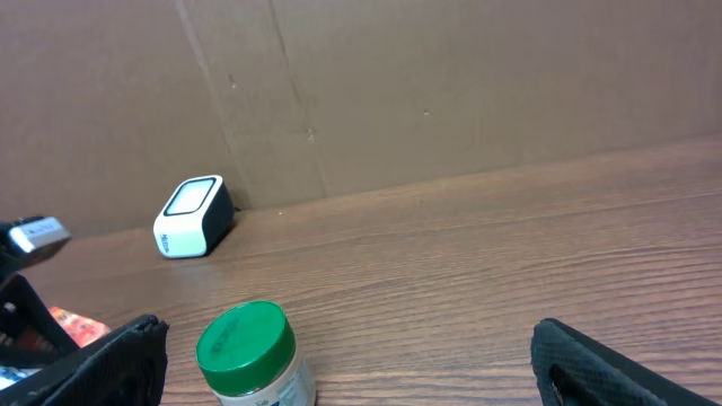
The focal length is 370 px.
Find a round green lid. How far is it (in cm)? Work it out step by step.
Position in the image: (246, 342)
Edge pixels: (202, 370), (288, 327)
Size in the image = √((288 - 202)² + (370 - 327)²) = 96 px
True size ≈ 6.1 cm
Depth = focal length · true size / size in the image = 370 · 6.1 / 96 = 23.5 cm
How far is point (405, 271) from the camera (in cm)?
41.8
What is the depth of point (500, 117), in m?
0.57
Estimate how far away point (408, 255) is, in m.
0.44
